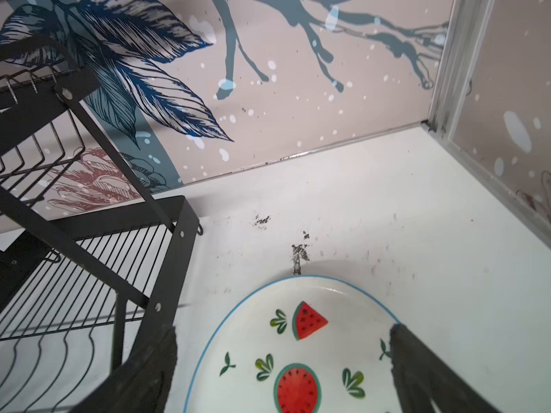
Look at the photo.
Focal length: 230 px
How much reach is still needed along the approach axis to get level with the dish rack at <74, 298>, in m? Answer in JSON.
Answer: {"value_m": 0.181}
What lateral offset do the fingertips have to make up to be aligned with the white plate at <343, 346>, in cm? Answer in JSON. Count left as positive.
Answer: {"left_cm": -5.9}
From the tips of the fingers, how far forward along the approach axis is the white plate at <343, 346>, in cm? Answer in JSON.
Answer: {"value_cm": 7.9}
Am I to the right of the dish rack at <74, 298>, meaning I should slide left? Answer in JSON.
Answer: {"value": true}
